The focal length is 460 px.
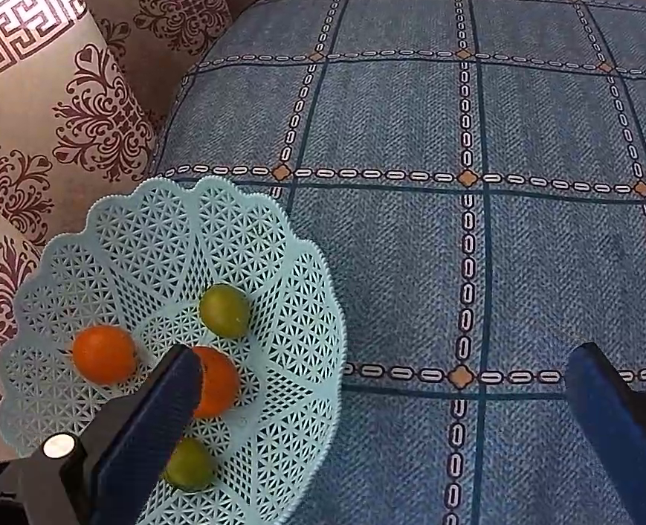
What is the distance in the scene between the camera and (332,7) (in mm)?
418

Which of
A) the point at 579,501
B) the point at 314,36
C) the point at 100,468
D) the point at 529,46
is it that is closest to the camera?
the point at 100,468

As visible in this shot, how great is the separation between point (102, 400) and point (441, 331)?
21.2 centimetres

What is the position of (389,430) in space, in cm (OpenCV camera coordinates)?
(3.3, 8.8, 22.4)

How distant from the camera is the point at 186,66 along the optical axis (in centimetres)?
47.4

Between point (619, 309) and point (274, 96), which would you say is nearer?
point (619, 309)

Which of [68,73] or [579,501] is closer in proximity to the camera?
[579,501]

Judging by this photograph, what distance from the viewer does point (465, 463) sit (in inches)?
8.17

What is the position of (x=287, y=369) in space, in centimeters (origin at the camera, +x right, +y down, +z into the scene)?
(-2.0, 5.8, 24.2)

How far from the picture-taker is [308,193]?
30.2 cm

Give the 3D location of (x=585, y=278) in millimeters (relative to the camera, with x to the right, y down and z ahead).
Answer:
(154, 12, 239)

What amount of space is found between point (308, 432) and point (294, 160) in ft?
0.621

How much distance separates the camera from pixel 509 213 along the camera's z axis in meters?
0.266

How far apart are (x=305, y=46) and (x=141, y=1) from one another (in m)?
0.199

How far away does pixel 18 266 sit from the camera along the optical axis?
24.4 cm

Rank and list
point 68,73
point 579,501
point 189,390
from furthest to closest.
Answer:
point 68,73 > point 579,501 > point 189,390

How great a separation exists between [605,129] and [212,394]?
31.7 centimetres

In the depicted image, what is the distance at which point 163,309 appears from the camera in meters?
0.283

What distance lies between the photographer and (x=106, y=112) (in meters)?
0.322

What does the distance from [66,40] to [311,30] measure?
0.756ft

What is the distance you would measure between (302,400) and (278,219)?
0.093 meters

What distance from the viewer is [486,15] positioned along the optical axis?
0.369m
